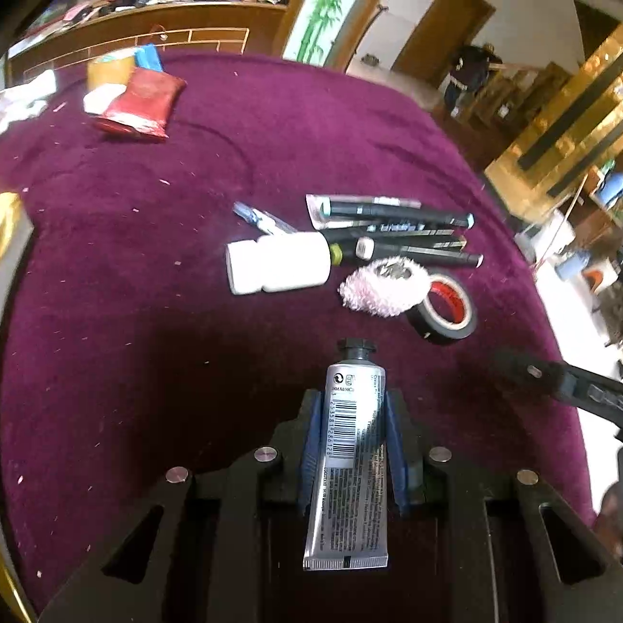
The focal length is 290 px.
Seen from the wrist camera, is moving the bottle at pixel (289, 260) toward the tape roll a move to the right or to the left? Right
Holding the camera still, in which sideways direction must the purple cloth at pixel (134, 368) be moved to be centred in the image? Right
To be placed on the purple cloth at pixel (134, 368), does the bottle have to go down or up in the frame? Down
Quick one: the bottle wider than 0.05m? No
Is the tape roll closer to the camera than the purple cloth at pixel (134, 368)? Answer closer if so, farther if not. Farther
